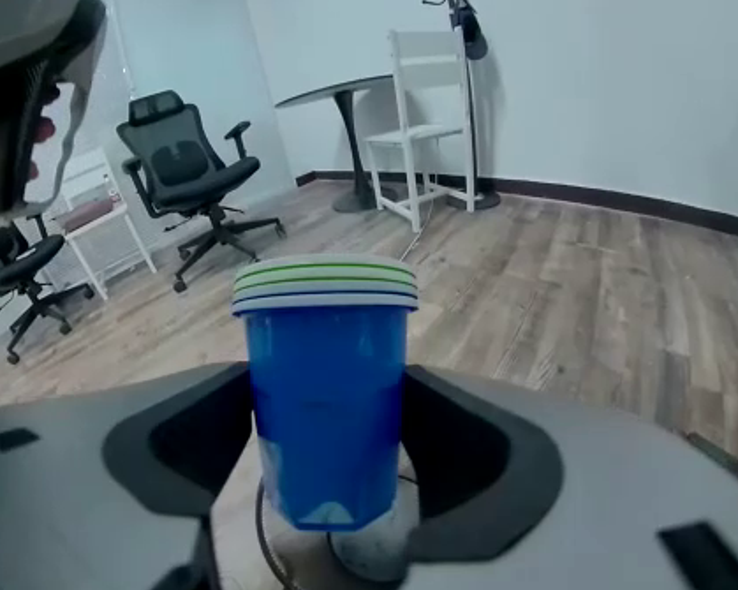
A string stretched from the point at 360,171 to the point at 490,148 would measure 0.8 metres.
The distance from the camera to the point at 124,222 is 1.3 metres.
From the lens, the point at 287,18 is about 1.3 metres away.
